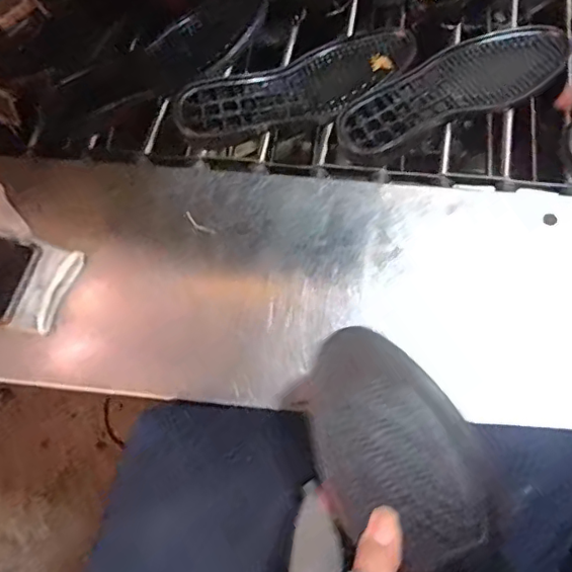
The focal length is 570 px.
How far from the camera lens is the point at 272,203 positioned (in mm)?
548

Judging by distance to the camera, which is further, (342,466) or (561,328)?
(561,328)

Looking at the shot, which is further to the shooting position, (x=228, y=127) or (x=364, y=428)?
(x=228, y=127)

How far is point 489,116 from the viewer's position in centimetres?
57.4

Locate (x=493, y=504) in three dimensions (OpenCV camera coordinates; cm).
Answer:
(13.5, 13.8, 37.3)

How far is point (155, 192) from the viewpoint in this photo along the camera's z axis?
0.580 m

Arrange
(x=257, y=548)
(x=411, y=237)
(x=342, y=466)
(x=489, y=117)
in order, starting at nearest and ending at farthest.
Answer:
(x=342, y=466) < (x=257, y=548) < (x=411, y=237) < (x=489, y=117)

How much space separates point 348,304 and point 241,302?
0.100 metres

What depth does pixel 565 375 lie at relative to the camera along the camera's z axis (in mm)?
485

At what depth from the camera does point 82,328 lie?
0.550 m

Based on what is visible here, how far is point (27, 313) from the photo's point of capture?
55.4 centimetres

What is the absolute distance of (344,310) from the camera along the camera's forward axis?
1.694ft

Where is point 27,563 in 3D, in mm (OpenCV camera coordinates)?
(-472, 508, 1237)

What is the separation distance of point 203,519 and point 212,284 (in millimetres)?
193

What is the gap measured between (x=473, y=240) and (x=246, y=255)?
216mm

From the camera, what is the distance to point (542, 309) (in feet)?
1.631

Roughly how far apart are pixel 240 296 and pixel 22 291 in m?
0.198

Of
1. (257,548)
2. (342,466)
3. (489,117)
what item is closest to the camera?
(342,466)

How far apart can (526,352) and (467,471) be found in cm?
16.5

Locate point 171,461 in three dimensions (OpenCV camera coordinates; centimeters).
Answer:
(-8.8, 13.7, 50.1)

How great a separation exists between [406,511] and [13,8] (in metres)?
0.597

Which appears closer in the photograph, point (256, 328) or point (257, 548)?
point (257, 548)

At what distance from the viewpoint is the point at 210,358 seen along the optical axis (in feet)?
1.763
